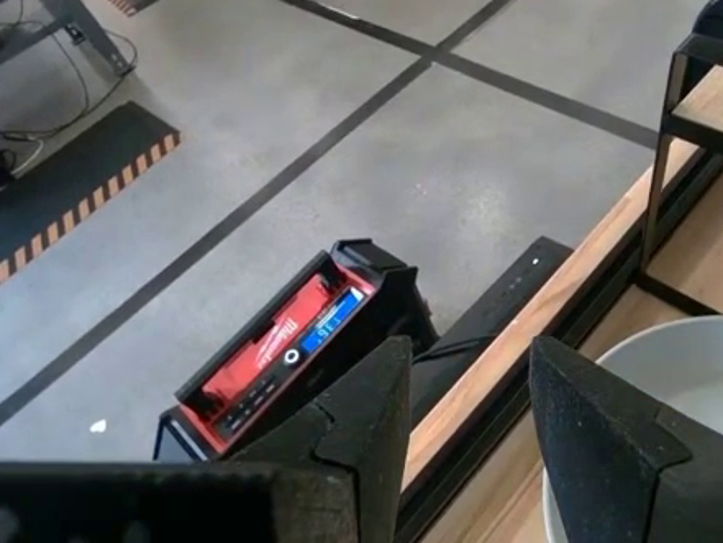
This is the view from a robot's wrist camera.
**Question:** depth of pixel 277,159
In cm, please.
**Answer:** The depth is 190.3 cm.

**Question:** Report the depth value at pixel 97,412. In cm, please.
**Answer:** About 151.2 cm from the camera.

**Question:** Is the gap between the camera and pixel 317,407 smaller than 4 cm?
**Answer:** No.

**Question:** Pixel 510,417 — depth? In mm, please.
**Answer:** Approximately 298 mm.

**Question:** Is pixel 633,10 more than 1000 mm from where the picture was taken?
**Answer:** Yes.

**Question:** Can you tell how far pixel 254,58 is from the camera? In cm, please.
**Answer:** 234.3 cm, roughly.

